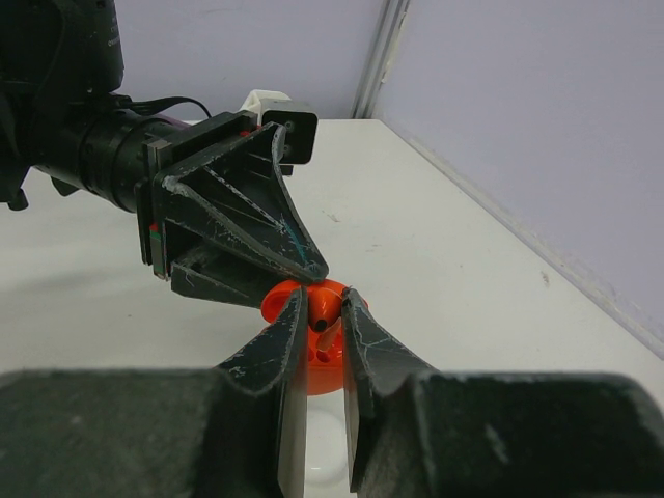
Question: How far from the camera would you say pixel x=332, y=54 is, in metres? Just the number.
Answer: 0.718

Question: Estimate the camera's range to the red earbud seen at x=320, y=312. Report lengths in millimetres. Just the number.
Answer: 140

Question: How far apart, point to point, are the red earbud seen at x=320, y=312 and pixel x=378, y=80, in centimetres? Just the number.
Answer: 73.2

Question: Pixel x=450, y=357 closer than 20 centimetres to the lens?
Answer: No

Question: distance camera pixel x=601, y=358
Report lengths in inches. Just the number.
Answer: 17.5

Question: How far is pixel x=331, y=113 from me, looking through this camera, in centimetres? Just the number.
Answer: 80.4

